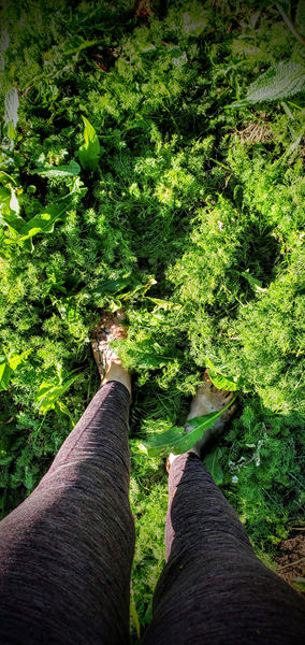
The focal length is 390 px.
Depth of the broad green leaf seen at 180,435 from the viewer? 0.852 m
camera to the spot at pixel 158,271 distance pls 1.011 m
What's the depth to the spot at pixel 121,157? 0.909 m
Tell me the distance from the viewpoint to the spot at pixel 248,283. 0.967 m
